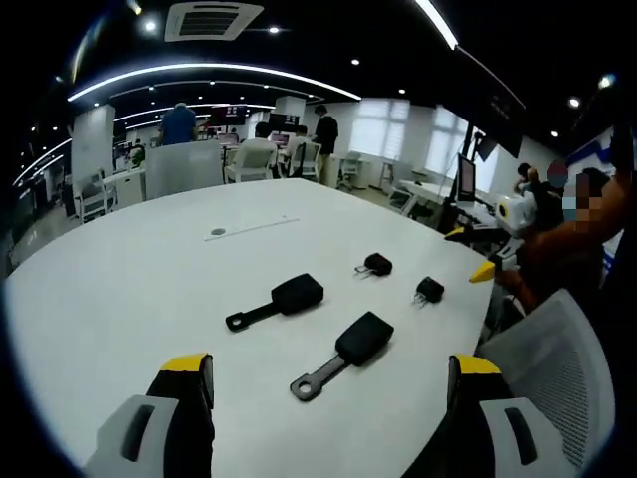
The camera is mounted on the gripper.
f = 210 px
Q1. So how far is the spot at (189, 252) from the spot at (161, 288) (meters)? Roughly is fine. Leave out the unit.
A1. 0.13

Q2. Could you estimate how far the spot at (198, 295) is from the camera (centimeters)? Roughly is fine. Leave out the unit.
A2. 31

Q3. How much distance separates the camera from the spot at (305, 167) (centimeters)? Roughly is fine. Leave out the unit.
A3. 291

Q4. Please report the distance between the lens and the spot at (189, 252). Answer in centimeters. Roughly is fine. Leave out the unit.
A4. 41

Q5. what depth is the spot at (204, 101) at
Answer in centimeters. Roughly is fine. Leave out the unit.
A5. 385

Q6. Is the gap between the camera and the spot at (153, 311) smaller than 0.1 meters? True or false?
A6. false

